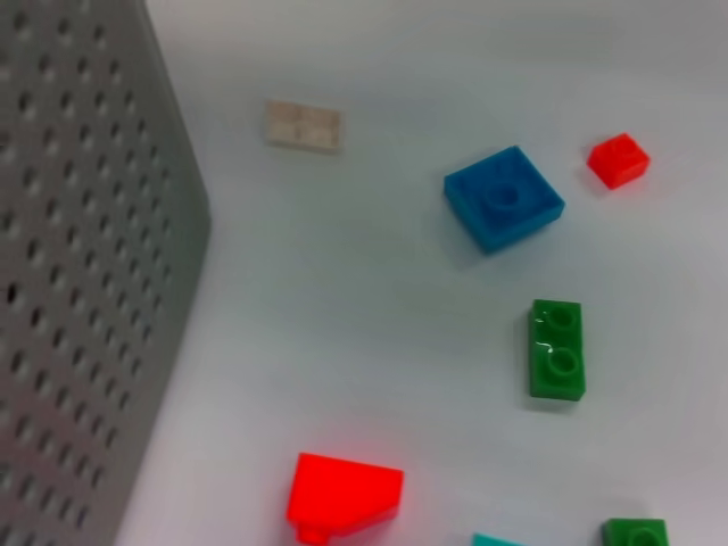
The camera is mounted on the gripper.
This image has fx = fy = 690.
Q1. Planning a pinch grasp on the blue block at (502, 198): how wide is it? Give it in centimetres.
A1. Approximately 3.4cm.

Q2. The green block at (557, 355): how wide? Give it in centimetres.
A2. I'd put it at 1.6cm.

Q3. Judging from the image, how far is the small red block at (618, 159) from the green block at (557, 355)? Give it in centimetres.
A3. Approximately 8.6cm.

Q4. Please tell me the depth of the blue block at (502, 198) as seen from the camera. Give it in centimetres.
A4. Roughly 25.5cm.

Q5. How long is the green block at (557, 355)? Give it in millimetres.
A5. I'd guess 32mm.

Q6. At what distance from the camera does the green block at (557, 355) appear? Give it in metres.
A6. I'd estimate 0.223m.

